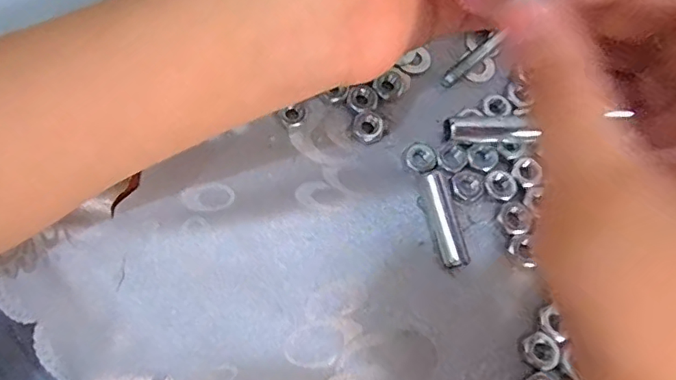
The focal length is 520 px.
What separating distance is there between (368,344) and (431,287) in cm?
3.5

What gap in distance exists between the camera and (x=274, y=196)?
0.727 feet

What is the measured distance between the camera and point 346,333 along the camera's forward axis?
21.3 cm

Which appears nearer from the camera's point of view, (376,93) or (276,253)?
(276,253)

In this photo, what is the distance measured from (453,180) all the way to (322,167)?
2.22 inches

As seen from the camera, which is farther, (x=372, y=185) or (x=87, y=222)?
(x=372, y=185)

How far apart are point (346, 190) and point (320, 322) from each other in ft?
0.183

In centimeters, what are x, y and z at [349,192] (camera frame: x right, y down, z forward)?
(0.4, 0.1, 22.9)

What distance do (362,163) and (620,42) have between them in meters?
0.112

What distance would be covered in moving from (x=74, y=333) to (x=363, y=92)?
0.162 meters

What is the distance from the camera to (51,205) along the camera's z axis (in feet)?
0.577

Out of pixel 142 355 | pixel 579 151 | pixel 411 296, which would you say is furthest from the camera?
pixel 411 296

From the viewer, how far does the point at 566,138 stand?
0.144 m

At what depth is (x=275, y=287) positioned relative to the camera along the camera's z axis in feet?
0.696

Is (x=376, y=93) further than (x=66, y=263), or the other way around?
(x=376, y=93)

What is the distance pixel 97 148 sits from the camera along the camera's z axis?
0.516 feet

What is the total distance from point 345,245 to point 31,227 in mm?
125

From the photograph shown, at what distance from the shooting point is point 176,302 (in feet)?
0.672

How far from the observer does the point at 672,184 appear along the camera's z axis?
13.8 centimetres

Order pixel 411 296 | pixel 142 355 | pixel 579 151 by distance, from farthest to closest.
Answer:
pixel 411 296 > pixel 142 355 > pixel 579 151

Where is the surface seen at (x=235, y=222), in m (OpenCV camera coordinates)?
(-0.044, 0.014, 0.217)

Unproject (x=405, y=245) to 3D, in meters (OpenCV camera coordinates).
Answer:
(0.027, 0.023, 0.227)

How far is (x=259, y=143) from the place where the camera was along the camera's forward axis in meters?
0.227
